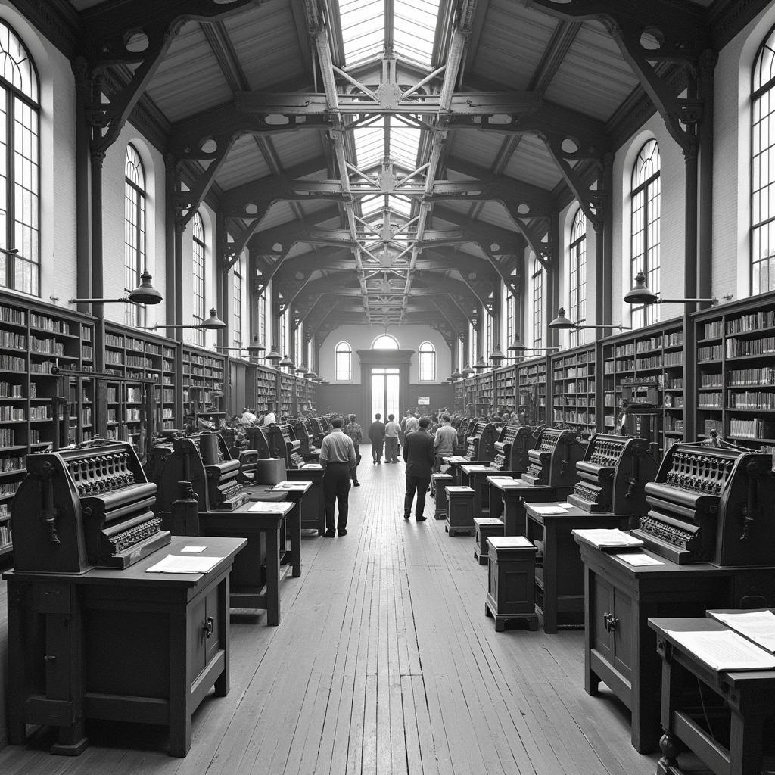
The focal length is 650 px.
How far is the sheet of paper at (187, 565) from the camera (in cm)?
281.4
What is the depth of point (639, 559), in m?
2.807
